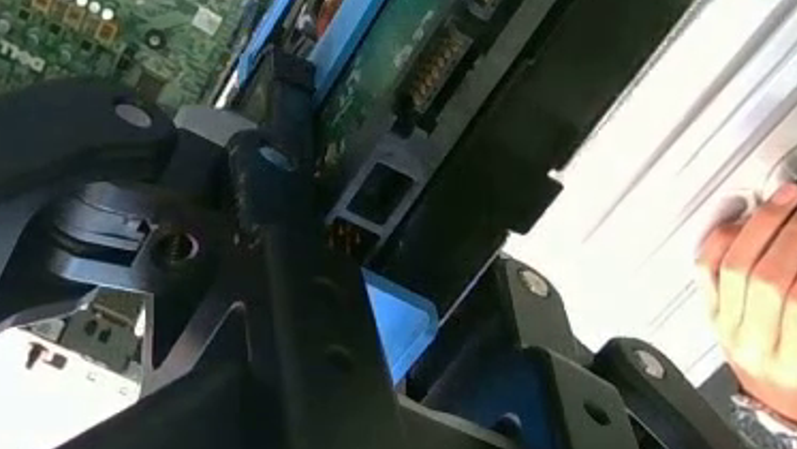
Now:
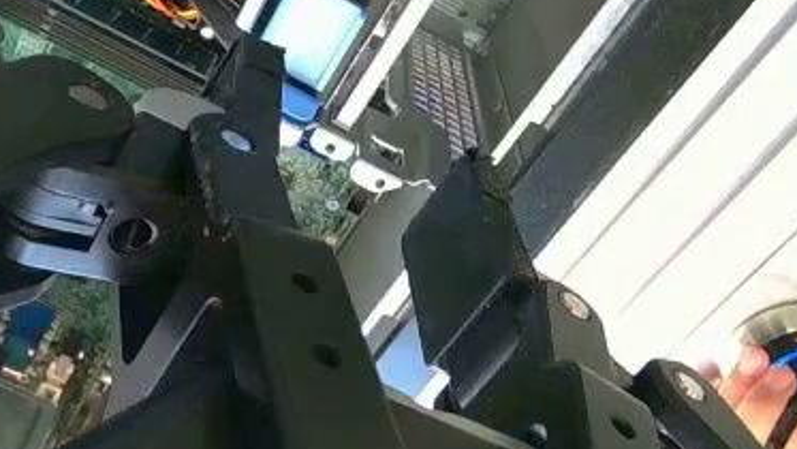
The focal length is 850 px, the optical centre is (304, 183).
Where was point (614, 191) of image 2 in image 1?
hidden
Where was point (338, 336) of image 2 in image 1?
on the gripper
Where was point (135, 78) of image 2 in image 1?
out of view
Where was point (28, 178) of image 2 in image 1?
on the gripper
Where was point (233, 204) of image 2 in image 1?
on the gripper
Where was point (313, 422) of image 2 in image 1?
on the gripper
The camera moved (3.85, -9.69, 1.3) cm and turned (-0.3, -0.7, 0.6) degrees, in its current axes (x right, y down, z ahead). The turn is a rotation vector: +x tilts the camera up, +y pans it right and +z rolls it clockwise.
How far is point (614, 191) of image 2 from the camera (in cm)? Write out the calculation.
In image 1: hidden, so can't triangulate
Depth by eye ≈ 42.4 cm
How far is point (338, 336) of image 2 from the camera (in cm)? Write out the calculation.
In image 1: it moves with the camera, so can't triangulate
Depth by eye ≈ 8.6 cm
